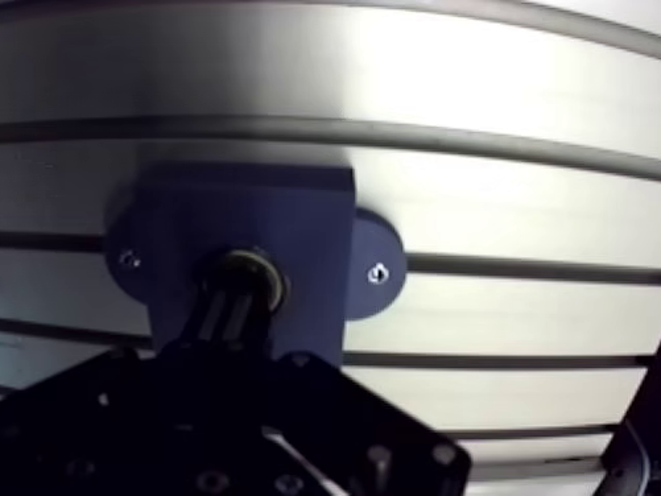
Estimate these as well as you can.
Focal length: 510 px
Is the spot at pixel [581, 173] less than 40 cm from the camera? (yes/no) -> Yes
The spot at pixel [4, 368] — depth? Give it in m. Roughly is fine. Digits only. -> 0.23
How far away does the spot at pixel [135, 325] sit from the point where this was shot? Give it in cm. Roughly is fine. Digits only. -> 21
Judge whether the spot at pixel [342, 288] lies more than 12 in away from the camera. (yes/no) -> No
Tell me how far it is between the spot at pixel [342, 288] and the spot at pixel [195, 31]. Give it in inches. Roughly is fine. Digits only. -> 4
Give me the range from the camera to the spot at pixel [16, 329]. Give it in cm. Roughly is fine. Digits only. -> 22
